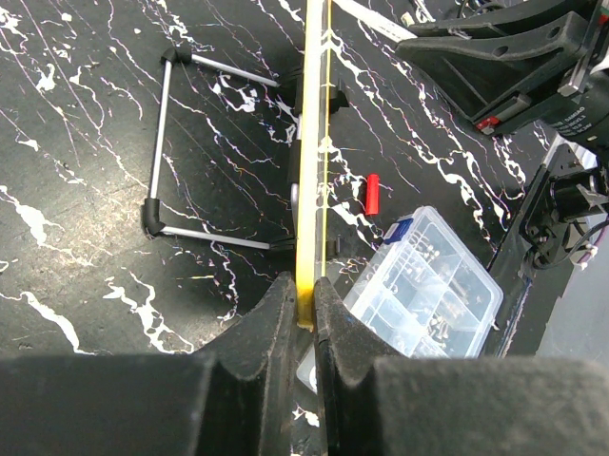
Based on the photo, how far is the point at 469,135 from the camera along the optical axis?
0.51 m

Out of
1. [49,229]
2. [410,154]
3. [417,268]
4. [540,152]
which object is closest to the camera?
[49,229]

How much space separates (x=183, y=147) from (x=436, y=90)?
321 mm

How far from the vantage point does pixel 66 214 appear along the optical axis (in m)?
0.28

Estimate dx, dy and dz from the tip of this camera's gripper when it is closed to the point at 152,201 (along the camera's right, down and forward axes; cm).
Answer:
(-10.9, -3.8, 14.9)

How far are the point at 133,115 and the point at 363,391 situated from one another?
0.32 meters

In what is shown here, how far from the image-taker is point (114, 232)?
291mm

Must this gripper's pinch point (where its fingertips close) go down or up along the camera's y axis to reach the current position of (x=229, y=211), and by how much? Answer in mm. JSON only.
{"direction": "up", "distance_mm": 33}

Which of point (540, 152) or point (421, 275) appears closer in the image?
point (421, 275)

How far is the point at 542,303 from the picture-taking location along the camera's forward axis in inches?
20.42

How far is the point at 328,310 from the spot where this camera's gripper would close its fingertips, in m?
0.04

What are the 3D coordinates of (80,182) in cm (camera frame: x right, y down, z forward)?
(-15.5, -3.1, 28.6)

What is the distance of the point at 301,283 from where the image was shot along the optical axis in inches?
5.28

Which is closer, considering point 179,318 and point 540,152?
point 179,318

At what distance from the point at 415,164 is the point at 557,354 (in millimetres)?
315

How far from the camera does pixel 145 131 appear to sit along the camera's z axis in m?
0.32

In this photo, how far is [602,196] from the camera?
1.676 ft

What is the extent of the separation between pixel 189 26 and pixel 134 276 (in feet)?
0.71

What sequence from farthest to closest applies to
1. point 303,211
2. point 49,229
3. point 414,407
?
point 49,229
point 303,211
point 414,407

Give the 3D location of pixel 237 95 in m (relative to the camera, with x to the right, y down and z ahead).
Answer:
(-0.058, -0.115, 0.359)

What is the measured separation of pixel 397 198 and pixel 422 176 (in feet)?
0.16

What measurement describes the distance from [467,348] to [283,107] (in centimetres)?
28.4

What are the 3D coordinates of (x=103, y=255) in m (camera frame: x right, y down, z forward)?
(-0.139, 0.019, 0.285)

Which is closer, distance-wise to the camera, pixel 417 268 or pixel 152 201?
pixel 152 201

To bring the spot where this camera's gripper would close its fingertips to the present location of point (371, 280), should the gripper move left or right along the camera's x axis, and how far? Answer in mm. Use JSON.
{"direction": "right", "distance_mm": 57}

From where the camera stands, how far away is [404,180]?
440 mm

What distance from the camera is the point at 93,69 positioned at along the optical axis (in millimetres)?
304
